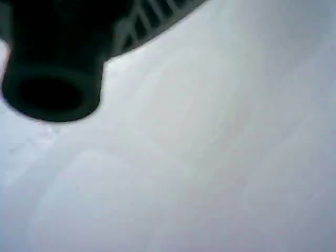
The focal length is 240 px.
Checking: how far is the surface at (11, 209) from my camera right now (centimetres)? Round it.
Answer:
25 cm from the camera.
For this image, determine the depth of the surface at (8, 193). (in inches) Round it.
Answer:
Looks like 10 in.
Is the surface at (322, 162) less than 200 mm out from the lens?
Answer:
No
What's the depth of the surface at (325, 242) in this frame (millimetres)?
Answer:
I'd say 297 mm.
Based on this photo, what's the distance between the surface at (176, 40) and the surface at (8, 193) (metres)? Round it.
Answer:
Best guess: 0.24 m.
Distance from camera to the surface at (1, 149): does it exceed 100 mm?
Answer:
Yes
